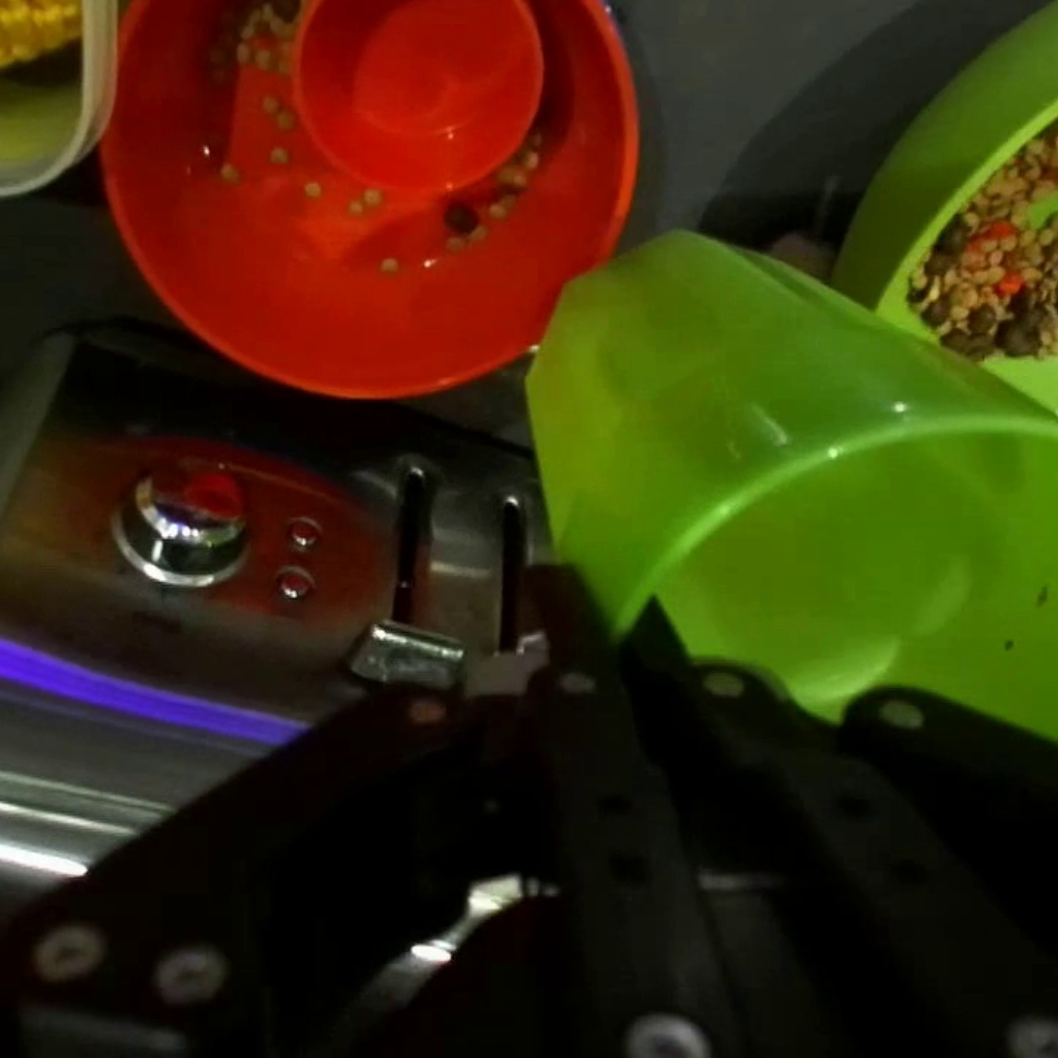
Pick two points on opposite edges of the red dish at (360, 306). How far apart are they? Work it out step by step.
True span ≈ 13.8 cm
Opposite edges: (109, 199), (629, 199)
Span in the image = 629 - 109 = 520 px
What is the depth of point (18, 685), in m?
0.268
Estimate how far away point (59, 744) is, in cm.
26.6
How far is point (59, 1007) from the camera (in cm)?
8.0
